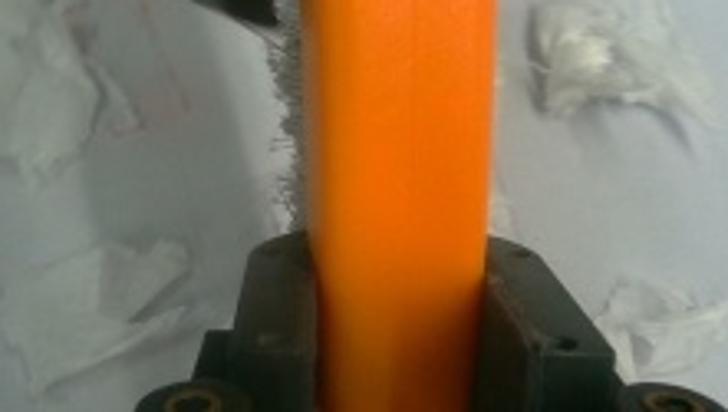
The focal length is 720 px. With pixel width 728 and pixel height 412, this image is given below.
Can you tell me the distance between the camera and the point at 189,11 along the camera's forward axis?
21.9cm

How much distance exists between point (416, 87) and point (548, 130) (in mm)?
153

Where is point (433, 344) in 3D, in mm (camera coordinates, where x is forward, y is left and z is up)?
(90, -9, -18)

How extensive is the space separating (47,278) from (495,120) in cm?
13.8

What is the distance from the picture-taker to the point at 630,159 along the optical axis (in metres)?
0.229

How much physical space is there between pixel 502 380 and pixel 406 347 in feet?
0.042

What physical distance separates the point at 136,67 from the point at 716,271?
184 millimetres

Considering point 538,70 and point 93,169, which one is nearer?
point 93,169

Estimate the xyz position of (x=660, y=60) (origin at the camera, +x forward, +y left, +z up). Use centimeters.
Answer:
(24.3, -9.6, 4.7)

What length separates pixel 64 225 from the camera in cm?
19.0

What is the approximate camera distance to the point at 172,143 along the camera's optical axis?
20.4cm

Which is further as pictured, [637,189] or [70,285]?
[637,189]

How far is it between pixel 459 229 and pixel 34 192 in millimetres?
145

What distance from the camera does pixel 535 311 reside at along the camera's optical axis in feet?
0.272

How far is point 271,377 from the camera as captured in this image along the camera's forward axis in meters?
0.074

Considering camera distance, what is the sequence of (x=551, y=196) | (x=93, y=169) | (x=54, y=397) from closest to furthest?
(x=54, y=397), (x=93, y=169), (x=551, y=196)

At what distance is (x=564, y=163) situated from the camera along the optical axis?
0.225m

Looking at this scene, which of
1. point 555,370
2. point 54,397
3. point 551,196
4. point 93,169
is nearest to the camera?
point 555,370

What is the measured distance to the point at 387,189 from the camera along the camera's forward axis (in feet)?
0.281

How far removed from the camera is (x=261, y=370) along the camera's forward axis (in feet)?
0.242

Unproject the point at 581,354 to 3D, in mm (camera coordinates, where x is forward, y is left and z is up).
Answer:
(74, -22, -15)

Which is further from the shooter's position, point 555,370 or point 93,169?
point 93,169

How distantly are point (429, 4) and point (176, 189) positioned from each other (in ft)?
0.438
